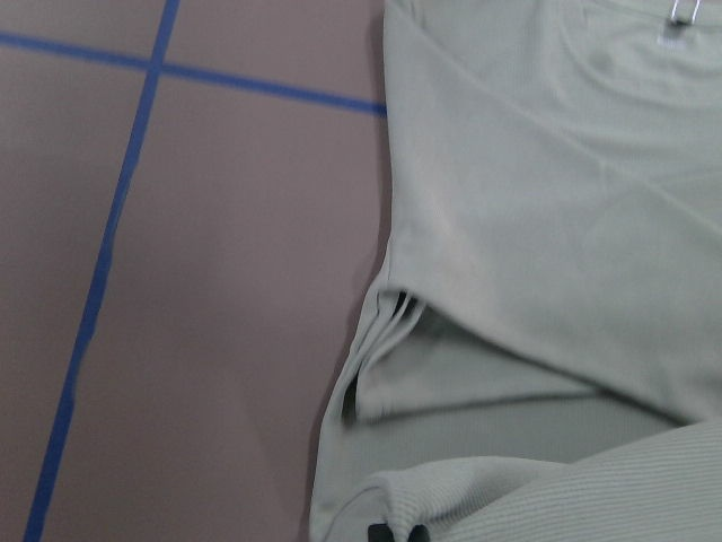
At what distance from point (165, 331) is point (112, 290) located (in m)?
0.044

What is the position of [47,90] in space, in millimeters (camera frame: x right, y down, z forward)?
(-225, -131, 374)

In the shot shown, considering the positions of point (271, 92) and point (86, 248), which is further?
point (271, 92)

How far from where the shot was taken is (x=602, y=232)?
1.274 ft

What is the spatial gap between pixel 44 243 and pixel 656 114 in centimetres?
46.9

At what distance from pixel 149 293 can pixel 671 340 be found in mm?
366

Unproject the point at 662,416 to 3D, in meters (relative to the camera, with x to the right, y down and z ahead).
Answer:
(0.209, 0.099, 0.363)

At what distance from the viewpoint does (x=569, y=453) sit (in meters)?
0.351

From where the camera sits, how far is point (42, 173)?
35.9 cm

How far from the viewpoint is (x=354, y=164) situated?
0.387m

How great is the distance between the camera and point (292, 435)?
33.6 cm

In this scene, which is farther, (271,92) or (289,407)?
(271,92)

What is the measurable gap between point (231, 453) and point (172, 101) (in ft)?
0.825

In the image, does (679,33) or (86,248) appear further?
(679,33)

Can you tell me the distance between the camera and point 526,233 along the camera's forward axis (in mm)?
376

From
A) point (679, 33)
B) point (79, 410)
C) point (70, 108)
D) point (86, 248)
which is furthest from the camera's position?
point (679, 33)

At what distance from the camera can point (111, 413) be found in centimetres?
32.7

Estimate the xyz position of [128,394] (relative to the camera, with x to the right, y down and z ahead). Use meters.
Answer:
(-0.147, 0.076, 0.331)

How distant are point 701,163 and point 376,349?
0.300 m

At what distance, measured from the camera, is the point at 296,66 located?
404 mm

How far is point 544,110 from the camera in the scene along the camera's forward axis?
16.29 inches

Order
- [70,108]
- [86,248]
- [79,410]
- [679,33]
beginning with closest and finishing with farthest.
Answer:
[79,410]
[86,248]
[70,108]
[679,33]

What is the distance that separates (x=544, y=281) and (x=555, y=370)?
62 millimetres
